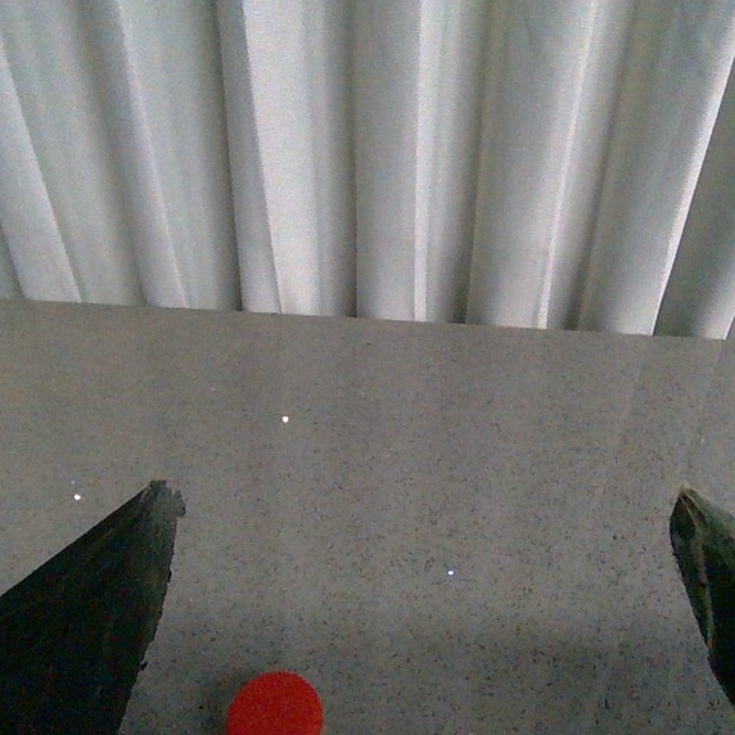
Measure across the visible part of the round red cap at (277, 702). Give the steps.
True size ≈ 3.6 cm
Endpoints: (231, 702), (322, 702)
Size in the image = 322 - 231 = 91 px
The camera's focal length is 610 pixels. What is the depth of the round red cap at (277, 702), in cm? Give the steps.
Distance = focal length × true size / size in the image = 610 × 3.6 / 91 = 24.1 cm
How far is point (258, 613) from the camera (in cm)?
36.2
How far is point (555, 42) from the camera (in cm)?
52.4
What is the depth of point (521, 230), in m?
0.622
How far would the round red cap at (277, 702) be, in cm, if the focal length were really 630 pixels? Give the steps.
Distance = focal length × true size / size in the image = 630 × 3.6 / 91 = 24.9 cm
